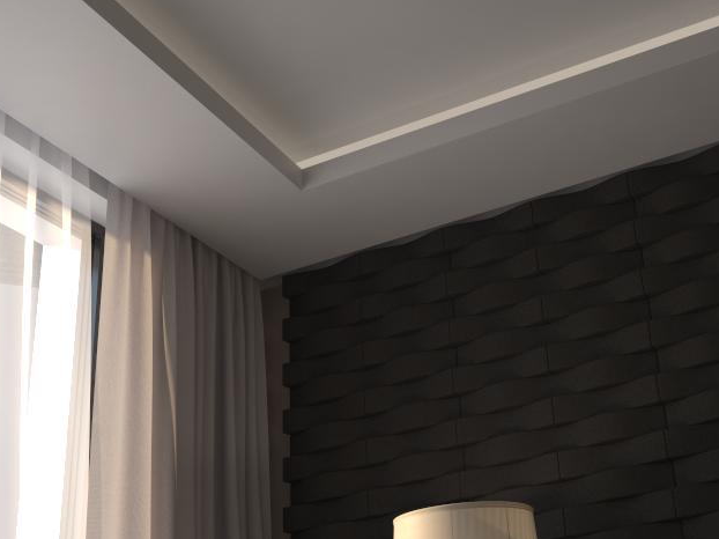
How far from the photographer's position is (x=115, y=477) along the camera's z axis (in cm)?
347

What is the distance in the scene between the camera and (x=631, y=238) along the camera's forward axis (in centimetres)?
361

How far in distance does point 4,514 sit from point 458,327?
5.47 ft

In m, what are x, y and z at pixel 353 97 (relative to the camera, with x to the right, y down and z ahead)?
(-0.02, -0.59, 3.61)

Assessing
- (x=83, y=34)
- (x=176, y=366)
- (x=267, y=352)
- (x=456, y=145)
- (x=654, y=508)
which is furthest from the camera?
(x=267, y=352)

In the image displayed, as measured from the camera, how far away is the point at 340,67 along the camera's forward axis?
345 cm

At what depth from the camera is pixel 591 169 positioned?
146 inches

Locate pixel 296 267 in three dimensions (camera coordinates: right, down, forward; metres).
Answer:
(-0.26, -0.01, 4.48)

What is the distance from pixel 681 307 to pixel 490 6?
1.21 m

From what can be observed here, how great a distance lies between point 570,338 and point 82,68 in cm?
182

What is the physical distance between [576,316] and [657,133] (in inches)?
28.5

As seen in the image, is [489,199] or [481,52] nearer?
[481,52]

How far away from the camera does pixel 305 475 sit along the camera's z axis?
4.14 metres

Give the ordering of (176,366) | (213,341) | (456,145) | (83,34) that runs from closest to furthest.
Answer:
1. (83,34)
2. (456,145)
3. (176,366)
4. (213,341)

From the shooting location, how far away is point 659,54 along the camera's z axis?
10.4ft

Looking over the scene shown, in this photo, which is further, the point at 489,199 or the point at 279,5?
the point at 489,199

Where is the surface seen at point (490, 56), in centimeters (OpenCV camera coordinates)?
(43, -71, 338)

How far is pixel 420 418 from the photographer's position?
3895mm

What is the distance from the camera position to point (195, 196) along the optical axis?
3875 millimetres

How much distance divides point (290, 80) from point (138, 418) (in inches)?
48.9

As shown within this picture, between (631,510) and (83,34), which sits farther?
(631,510)

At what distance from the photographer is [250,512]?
13.4ft

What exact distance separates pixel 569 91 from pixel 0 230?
1.81 m
